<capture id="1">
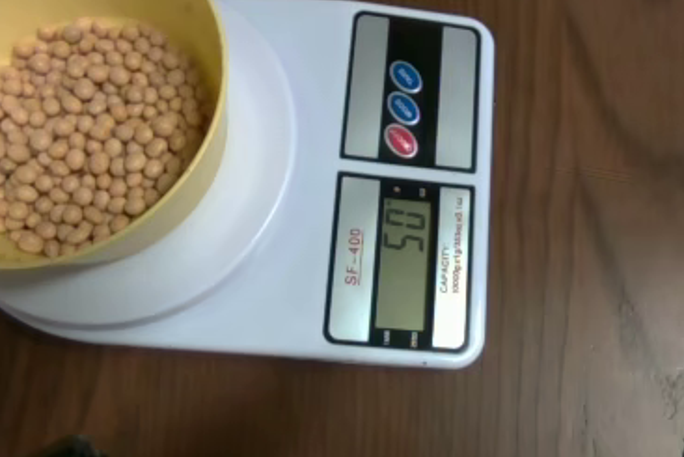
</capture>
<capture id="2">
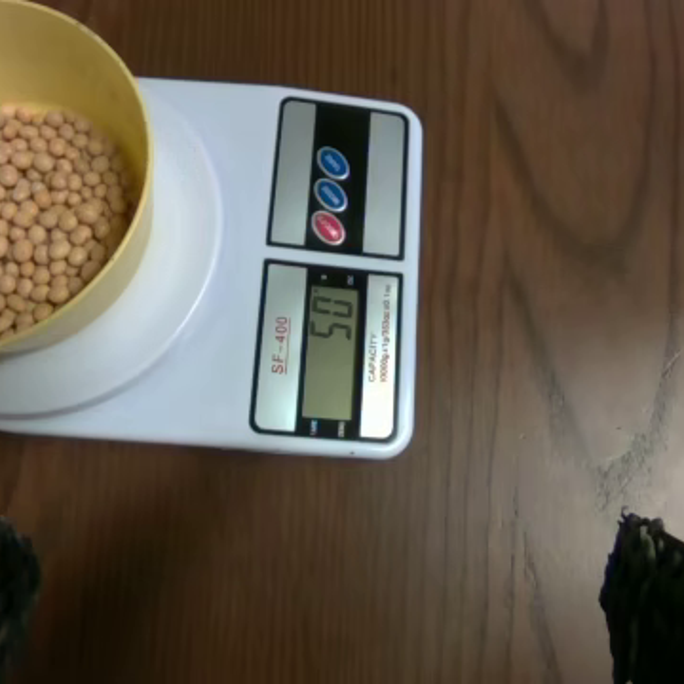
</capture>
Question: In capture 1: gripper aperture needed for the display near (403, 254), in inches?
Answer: 0.8 inches

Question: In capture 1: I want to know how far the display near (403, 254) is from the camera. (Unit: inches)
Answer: 9.4 inches

